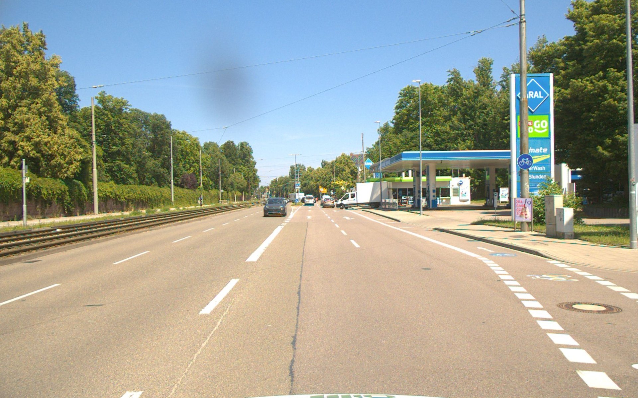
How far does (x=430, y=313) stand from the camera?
6937mm

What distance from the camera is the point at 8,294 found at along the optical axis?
879cm

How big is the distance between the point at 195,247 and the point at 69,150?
33204 mm

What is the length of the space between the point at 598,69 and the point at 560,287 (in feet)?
101

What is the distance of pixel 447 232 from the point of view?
24.0 metres

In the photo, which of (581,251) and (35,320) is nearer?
(35,320)

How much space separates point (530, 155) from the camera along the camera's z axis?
20974mm

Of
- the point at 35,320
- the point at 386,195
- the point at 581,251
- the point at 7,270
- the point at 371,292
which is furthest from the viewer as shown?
the point at 386,195

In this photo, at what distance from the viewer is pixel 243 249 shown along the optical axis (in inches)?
628

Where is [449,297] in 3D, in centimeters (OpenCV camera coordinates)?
(193, 149, 829)

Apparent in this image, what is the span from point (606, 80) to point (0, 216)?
4062cm

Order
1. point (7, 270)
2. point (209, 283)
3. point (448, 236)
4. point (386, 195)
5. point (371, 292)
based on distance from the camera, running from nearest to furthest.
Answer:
point (371, 292) < point (209, 283) < point (7, 270) < point (448, 236) < point (386, 195)

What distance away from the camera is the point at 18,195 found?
36939 mm

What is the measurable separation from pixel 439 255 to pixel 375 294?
21.3ft

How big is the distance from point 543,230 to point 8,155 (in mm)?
40959

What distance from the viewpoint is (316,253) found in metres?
14.3

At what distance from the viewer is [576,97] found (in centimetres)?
3633

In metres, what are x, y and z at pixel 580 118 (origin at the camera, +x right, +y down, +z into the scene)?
(17.53, -5.07, 36.75)

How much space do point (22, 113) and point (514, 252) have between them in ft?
135

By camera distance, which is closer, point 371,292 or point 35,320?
point 35,320

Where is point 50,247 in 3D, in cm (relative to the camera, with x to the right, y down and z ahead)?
(-943, 171, 1850)

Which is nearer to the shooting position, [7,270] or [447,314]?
[447,314]

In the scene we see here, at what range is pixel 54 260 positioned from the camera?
45.0ft
